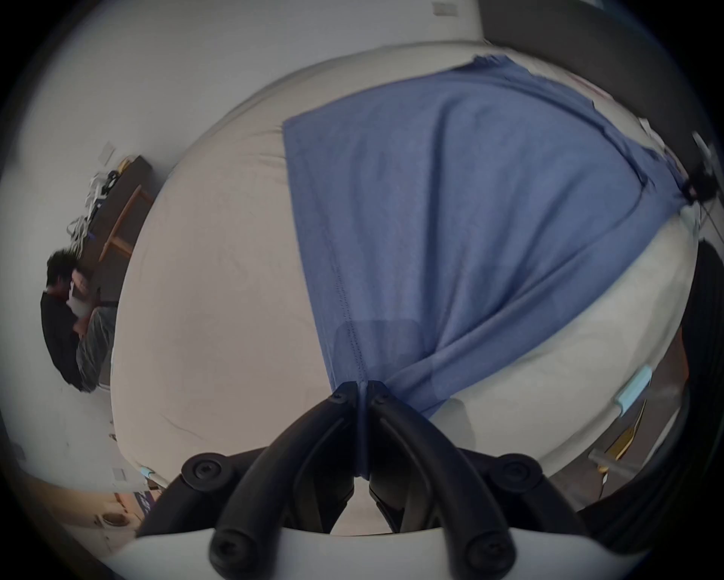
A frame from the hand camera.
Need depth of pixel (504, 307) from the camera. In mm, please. 116 mm
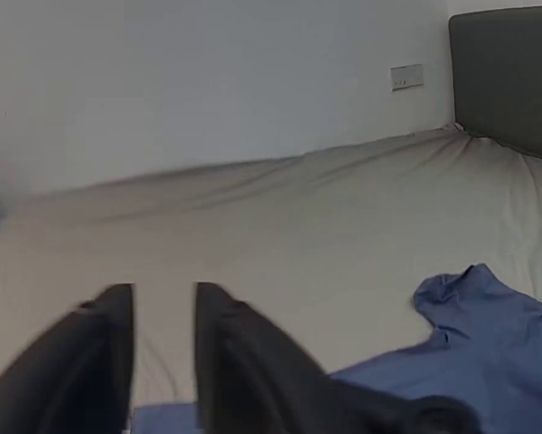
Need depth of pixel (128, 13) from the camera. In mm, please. 1051 mm
